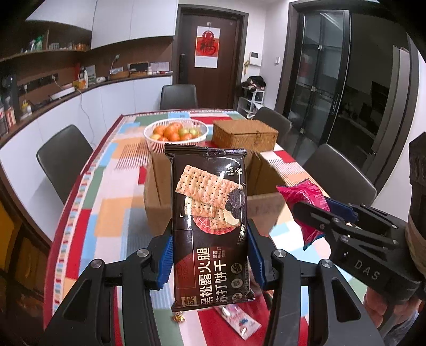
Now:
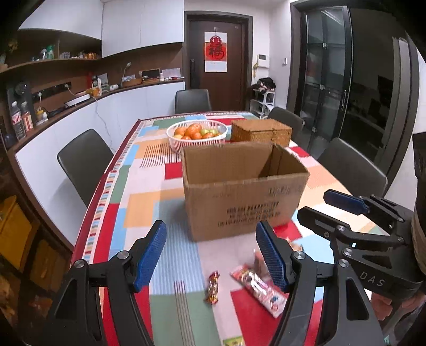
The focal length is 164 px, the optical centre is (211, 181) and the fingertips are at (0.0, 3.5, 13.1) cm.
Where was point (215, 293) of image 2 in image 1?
[181, 312]
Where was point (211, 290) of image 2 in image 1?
[177, 308]
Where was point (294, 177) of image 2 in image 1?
[271, 197]
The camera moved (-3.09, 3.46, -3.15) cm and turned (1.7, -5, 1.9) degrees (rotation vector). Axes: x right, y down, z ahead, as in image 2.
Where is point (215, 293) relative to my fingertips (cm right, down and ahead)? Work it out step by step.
In image 1: (181, 312)
Lens distortion: too large to triangulate
Depth ≈ 23.3 cm
Right of the camera ≈ 0.7 cm
Down from the camera ≈ 19.2 cm
Offset = (right, down, depth) − fingertips = (0.7, 19.2, 23.3) − (0.0, 3.5, 13.1) = (0.7, 15.7, 10.2) cm
Would the fingertips close on that exact spot? no
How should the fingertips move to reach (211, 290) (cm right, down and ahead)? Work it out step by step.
In image 1: (177, 308)
Lens distortion: too large to triangulate
Depth ≈ 23.7 cm
Right of the camera ≈ 0.0 cm
Down from the camera ≈ 18.7 cm
Offset = (right, down, depth) − fingertips = (0.0, 18.7, 23.7) − (0.0, 3.5, 13.1) = (0.0, 15.2, 10.6) cm
Would the fingertips close on that exact spot? no
